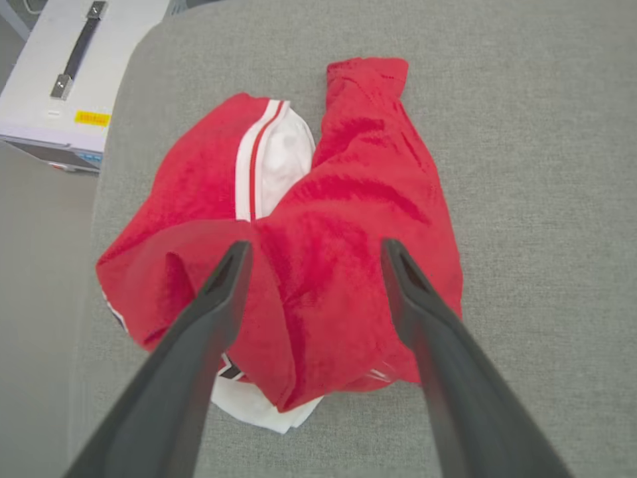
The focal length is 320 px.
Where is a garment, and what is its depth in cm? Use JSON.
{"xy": [316, 347], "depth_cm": 14.4}
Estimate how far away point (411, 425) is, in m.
0.192
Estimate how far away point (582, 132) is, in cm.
21.7
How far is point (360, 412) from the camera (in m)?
0.196
